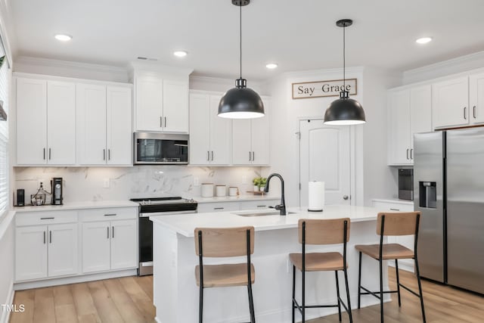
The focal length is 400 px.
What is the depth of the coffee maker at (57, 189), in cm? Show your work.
Opposite edges: (56, 177), (57, 205)
Real size ≈ 33.4 cm
Size in the image = √((57 − 56)² + (205 − 177)²) = 28 px
Distance = focal length × real size / size in the image = 400 × 33.4 / 28 = 477.1 cm
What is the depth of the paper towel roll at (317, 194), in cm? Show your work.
Opposite edges: (316, 181), (316, 211)
Real size ≈ 29.1 cm
Size in the image = 211 − 181 = 30 px
Distance = focal length × real size / size in the image = 400 × 29.1 / 30 = 388.0 cm
